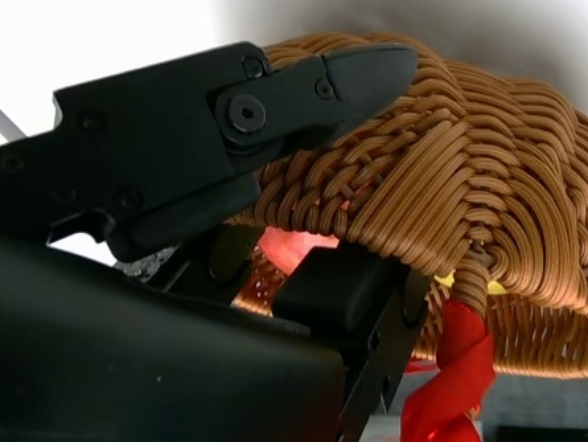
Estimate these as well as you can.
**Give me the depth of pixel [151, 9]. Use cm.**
Looks like 22.8 cm.

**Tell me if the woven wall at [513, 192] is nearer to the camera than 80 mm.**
no

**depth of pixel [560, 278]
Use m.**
0.132 m from the camera.

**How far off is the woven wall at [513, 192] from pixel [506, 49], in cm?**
That's roughly 10.4 cm.

